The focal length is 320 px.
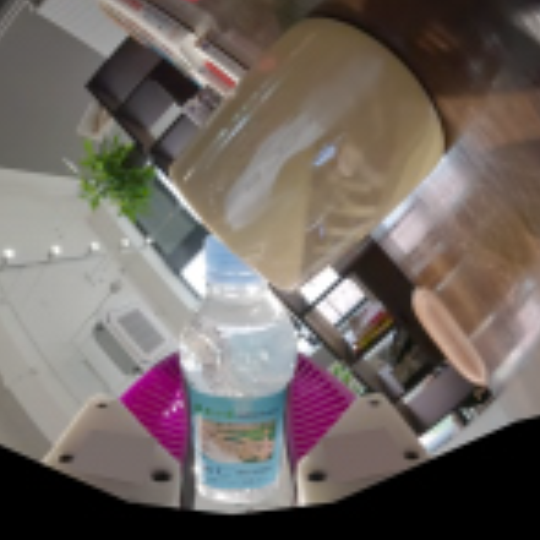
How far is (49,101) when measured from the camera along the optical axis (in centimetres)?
293.8

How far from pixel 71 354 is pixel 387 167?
14.875 feet

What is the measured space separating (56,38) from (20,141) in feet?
5.157

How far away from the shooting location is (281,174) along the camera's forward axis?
0.399 feet

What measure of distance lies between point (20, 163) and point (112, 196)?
3281 millimetres

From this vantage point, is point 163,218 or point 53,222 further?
point 163,218

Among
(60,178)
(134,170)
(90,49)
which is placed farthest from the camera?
(60,178)

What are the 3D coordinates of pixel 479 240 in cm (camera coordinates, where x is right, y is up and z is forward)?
(14.4, 1.4, 18.4)

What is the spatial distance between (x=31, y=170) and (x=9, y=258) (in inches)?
87.13

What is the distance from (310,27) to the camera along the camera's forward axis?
107mm

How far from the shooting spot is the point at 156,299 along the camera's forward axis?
236.85 inches

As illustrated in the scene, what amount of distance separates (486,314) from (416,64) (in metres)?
0.321

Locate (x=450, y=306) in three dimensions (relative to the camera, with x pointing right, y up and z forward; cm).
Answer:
(33.0, -7.8, 51.8)

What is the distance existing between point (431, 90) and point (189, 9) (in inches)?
10.21

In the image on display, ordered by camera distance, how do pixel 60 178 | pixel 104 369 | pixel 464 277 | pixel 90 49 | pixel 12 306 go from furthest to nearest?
pixel 60 178 > pixel 104 369 > pixel 12 306 > pixel 90 49 > pixel 464 277

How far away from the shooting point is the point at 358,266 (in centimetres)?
143.2

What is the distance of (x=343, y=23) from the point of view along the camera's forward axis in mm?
102

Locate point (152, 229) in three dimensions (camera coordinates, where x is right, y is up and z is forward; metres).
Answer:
(-2.444, 0.810, 6.366)

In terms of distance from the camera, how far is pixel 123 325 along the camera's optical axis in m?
3.408

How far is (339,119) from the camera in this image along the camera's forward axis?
113 mm

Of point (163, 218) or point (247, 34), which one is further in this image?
point (163, 218)

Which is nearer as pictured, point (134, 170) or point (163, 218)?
point (134, 170)

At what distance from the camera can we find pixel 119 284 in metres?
3.552
